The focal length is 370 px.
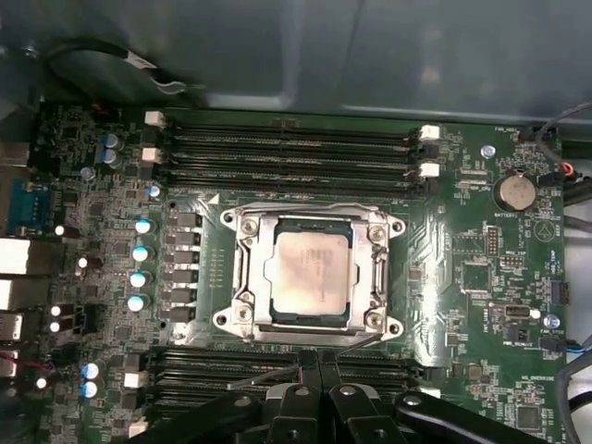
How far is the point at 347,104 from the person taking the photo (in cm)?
20.2

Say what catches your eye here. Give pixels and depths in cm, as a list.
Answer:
- cpu cover (310, 221): 20.1 cm

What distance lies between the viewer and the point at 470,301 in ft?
0.662

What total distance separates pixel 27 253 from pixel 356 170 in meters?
0.171

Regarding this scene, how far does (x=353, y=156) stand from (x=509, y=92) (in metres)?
0.082

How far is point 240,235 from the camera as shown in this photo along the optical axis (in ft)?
0.652

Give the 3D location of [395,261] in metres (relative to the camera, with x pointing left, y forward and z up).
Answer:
(-0.056, 0.203, -0.019)

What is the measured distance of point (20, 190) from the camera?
196 millimetres

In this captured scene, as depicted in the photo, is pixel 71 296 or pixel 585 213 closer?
pixel 71 296

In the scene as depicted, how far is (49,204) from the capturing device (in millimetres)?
204

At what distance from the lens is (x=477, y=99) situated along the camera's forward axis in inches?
7.42

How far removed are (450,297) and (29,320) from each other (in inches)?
8.84

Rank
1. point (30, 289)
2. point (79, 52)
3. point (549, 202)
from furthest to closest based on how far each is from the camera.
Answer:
point (549, 202) → point (30, 289) → point (79, 52)

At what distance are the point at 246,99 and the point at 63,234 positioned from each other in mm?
122

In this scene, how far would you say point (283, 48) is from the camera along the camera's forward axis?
15.6 cm

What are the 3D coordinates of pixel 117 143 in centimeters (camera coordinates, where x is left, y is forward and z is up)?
(9.7, 20.1, 4.5)

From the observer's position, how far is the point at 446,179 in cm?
20.9

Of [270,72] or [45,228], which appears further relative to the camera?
[45,228]
